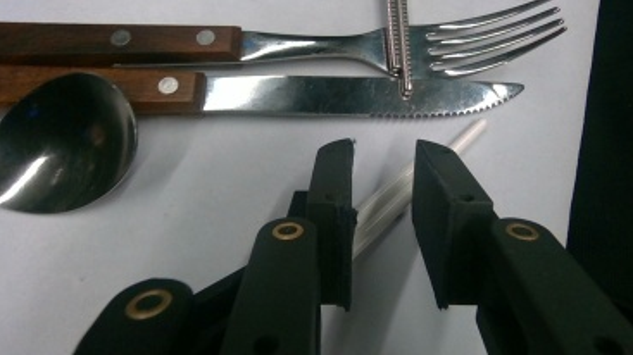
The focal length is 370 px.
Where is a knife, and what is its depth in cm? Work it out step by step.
Pixel: (162, 92)
Endpoints: (252, 112), (253, 75)
Size in the image = sqrt((253 - 252)^2 + (112 - 75)^2) = 37 px
Actual size: about 1.2 cm
Depth = focal length * actual size / size in the image = 370 * 1.2 / 37 = 12.0 cm
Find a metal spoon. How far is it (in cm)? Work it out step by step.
Pixel: (61, 143)
Endpoints: (60, 76), (60, 211)
Size in the image = 211 - 76 = 135 px
Actual size: about 3.7 cm
Depth = focal length * actual size / size in the image = 370 * 3.7 / 135 = 10.1 cm
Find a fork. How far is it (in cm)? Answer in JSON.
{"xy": [457, 50], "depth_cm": 13.3}
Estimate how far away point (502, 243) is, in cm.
6.5
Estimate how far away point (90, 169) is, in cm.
10.1
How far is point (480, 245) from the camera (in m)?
0.070
